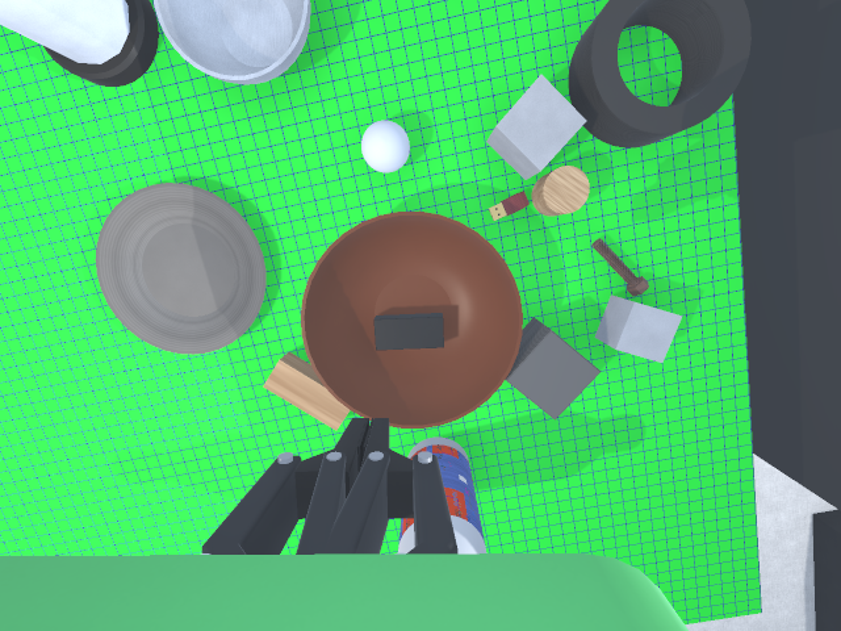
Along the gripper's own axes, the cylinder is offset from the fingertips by 13.0 centimeters right, 11.9 centimeters up and 18.1 centimeters forward.
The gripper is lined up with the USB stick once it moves 9.5 centimeters right and 11.1 centimeters up.
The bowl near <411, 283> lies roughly 22.0 centimeters from the fingertips.
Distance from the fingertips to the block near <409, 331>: 19.6 centimeters.
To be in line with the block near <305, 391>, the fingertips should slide 8.6 centimeters left.
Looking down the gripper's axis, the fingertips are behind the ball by 17.7 centimeters.
